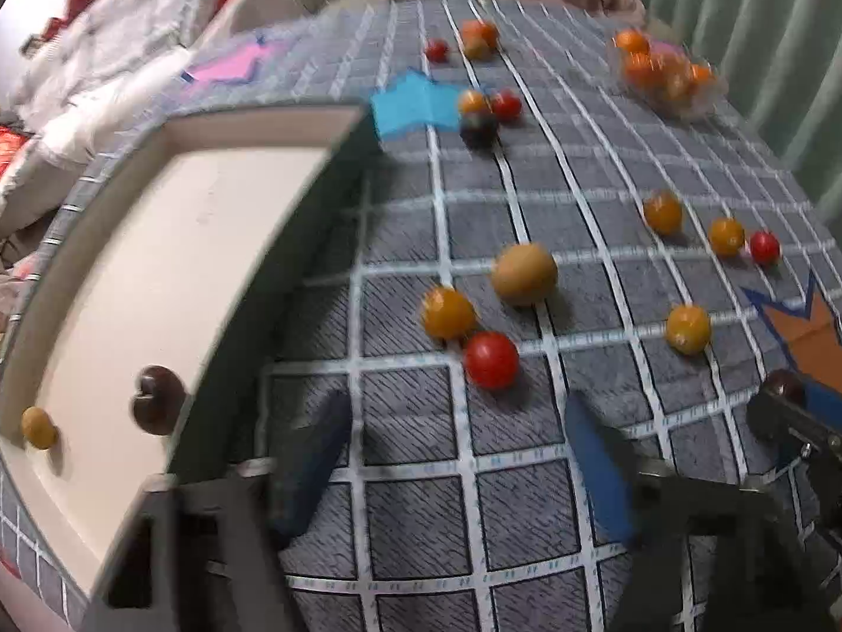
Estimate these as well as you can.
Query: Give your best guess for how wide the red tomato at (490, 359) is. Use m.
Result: Around 0.019 meters
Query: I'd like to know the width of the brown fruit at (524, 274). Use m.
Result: Around 0.027 meters
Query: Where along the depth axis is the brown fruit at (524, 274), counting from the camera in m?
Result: Around 0.138 meters
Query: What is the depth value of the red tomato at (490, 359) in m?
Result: Around 0.124 meters
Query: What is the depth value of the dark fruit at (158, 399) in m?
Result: Around 0.101 meters
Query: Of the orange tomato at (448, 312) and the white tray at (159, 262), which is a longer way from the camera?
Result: The white tray
